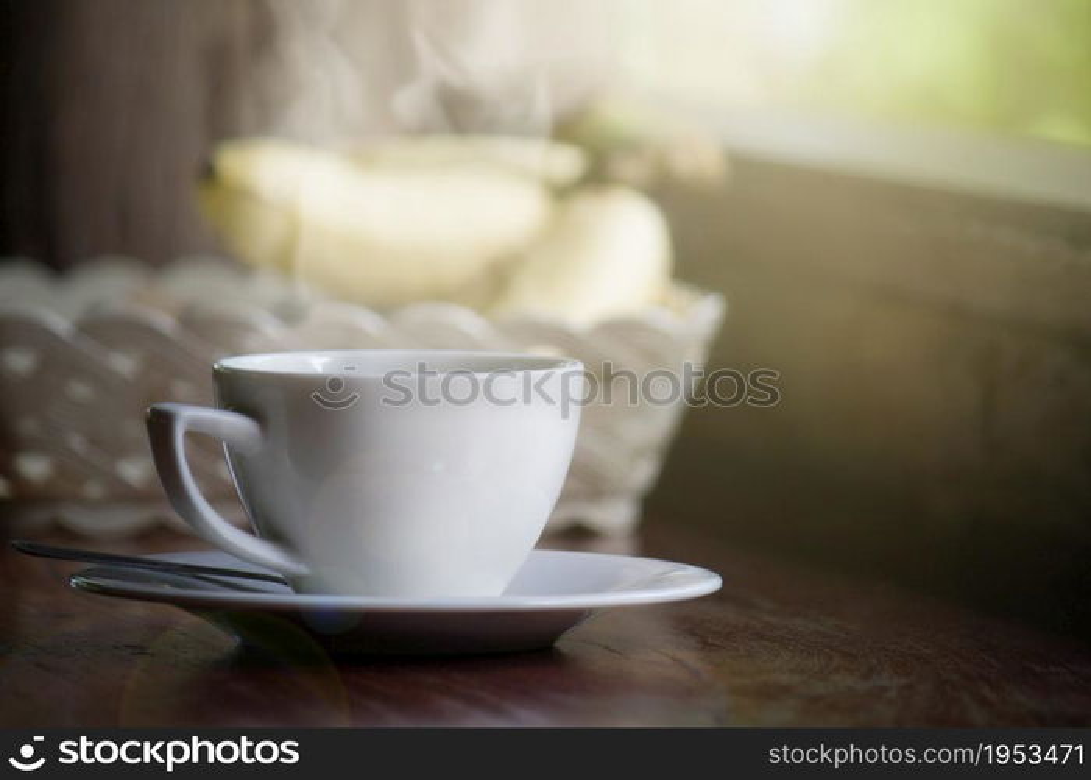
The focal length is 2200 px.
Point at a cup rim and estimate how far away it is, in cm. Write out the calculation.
Pixel: (390, 362)
Opposite edges: (212, 365), (580, 362)
Apparent size = √((580 − 212)² + (365 − 362)²) = 368 px
Real size ≈ 8.9 cm
Distance = focal length × real size / apparent size = 2200 × 8.9 / 368 = 53.2 cm
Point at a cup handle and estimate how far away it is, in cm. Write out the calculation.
Pixel: (190, 493)
Opposite edges: (167, 404), (289, 576)
Apparent size = √((289 − 167)² + (576 − 404)²) = 211 px
Real size ≈ 4.6 cm
Distance = focal length × real size / apparent size = 2200 × 4.6 / 211 = 48.0 cm
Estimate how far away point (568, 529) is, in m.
0.749
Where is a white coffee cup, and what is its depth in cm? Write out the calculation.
Pixel: (382, 464)
Opposite edges: (158, 467), (569, 460)
Apparent size = √((569 − 158)² + (467 − 460)²) = 411 px
Real size ≈ 9.2 cm
Distance = focal length × real size / apparent size = 2200 × 9.2 / 411 = 49.2 cm
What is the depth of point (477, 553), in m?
0.502
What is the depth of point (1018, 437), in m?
0.740
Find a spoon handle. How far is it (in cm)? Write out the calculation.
Pixel: (136, 562)
Opposite edges: (11, 543), (282, 581)
Apparent size = √((282 − 11)² + (581 − 543)²) = 274 px
Real size ≈ 6.4 cm
Distance = focal length × real size / apparent size = 2200 × 6.4 / 274 = 51.4 cm
